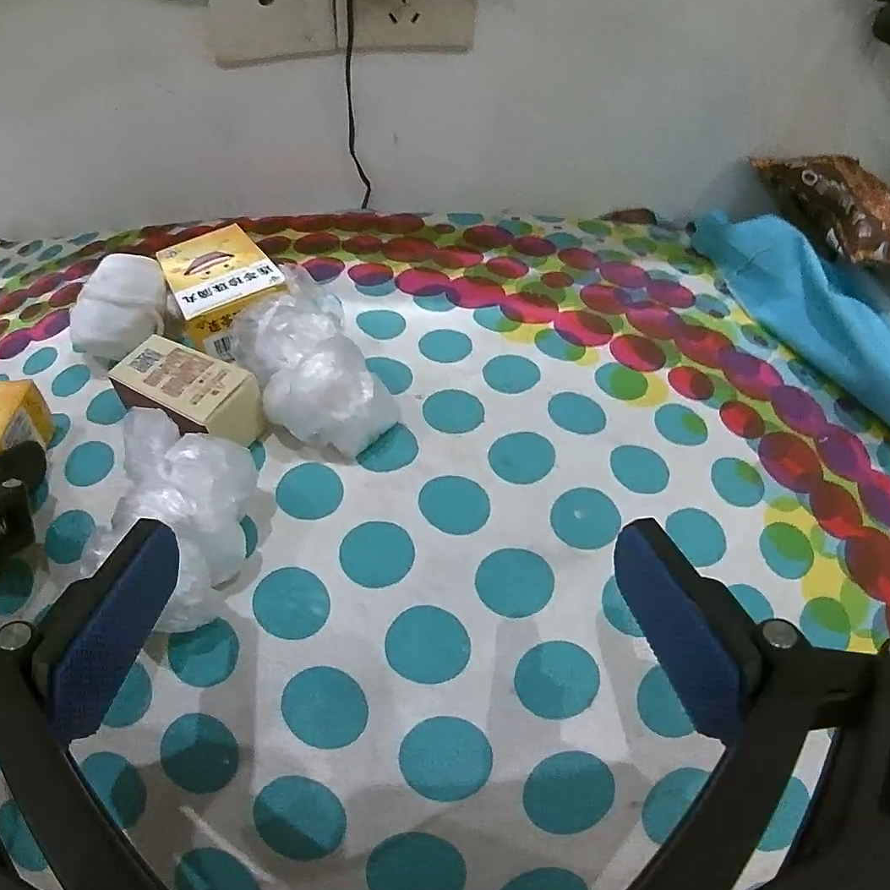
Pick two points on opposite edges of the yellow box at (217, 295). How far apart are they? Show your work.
True size ≈ 5.0 cm
Endpoints: (180, 310), (281, 272)
Apparent size = √((281 − 180)² + (310 − 272)²) = 108 px
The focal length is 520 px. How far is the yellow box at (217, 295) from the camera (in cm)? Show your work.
Distance from the camera = focal length × true size ÷ apparent size = 520 × 5.0 ÷ 108 = 24.1 cm
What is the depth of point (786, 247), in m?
0.232
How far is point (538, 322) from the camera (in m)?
0.248
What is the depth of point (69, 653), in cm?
6.1
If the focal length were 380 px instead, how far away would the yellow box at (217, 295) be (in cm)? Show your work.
Distance from the camera = focal length × true size ÷ apparent size = 380 × 5.0 ÷ 108 = 17.6 cm
